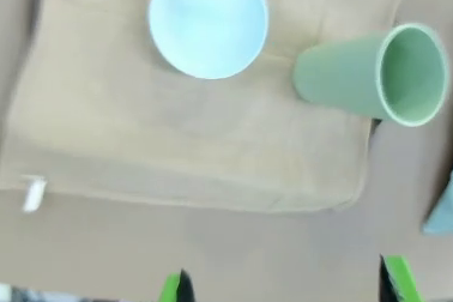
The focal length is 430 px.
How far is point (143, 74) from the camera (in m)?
0.414
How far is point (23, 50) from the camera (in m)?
0.364
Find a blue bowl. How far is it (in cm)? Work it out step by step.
Pixel: (209, 16)
Endpoints: (148, 16), (269, 16)
Size in the image = 269 - 148 = 121 px
Actual size ~ 11.6 cm
Distance = focal length * actual size / size in the image = 430 * 11.6 / 121 = 41.2 cm
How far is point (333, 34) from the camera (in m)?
0.508
